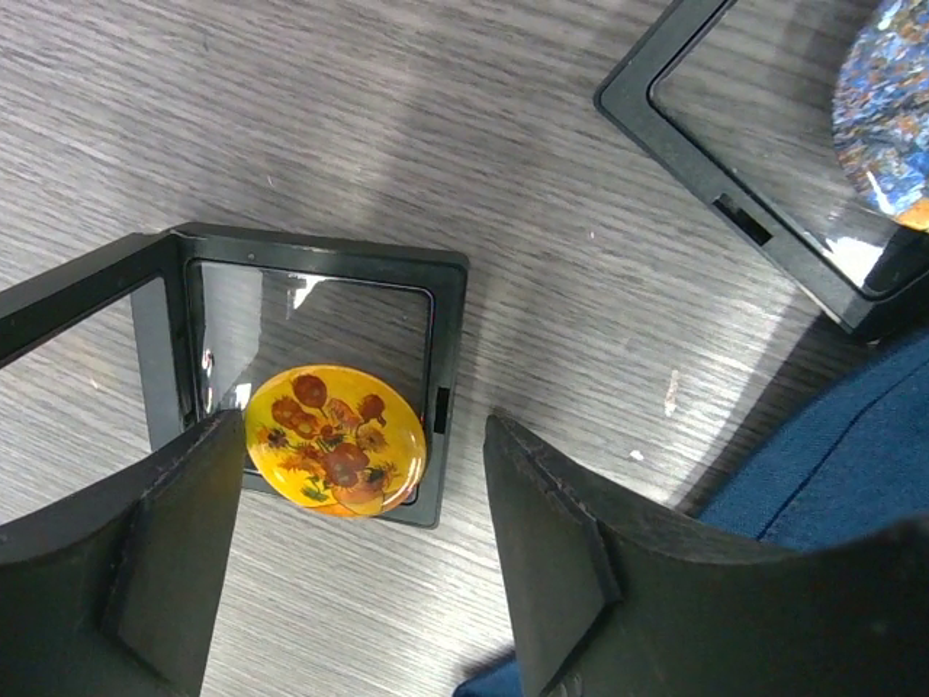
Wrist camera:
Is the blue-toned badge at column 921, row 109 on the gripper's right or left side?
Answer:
Right
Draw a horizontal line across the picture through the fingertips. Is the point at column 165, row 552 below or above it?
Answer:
Below
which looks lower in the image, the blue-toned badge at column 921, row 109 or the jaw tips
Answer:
The jaw tips
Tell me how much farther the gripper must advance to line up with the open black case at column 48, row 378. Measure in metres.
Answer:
About 0.028 m
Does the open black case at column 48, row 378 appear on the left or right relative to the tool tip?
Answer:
Left
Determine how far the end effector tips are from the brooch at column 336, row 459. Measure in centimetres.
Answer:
About 0.9 cm
